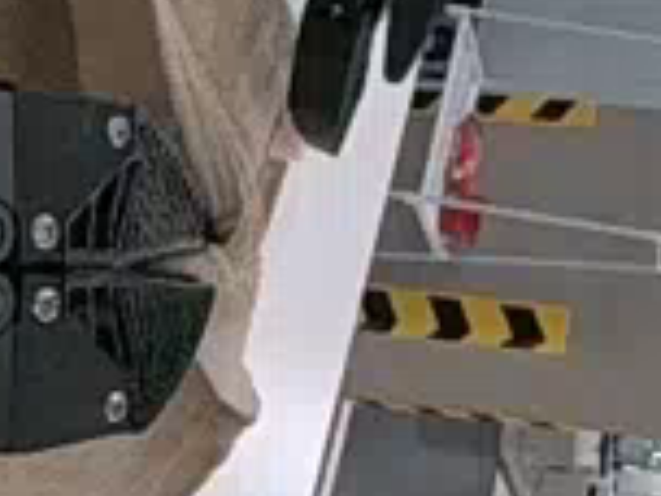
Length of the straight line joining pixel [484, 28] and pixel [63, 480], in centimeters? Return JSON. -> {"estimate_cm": 257.5}
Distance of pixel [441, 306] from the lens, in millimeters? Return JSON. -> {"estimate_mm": 2366}
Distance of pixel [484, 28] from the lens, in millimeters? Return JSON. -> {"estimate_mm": 2758}
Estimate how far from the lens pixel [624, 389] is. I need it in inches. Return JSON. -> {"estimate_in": 97.2}
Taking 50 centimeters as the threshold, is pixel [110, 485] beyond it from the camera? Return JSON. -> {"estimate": false}
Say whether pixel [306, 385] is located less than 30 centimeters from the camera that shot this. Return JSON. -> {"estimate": false}
